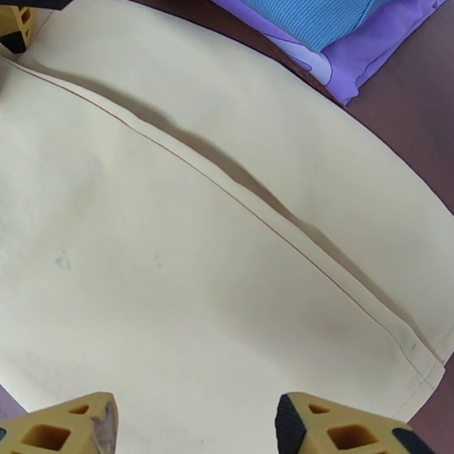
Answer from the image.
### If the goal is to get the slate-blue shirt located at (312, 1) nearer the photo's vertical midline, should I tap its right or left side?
right

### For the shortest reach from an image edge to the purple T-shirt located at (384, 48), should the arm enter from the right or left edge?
right

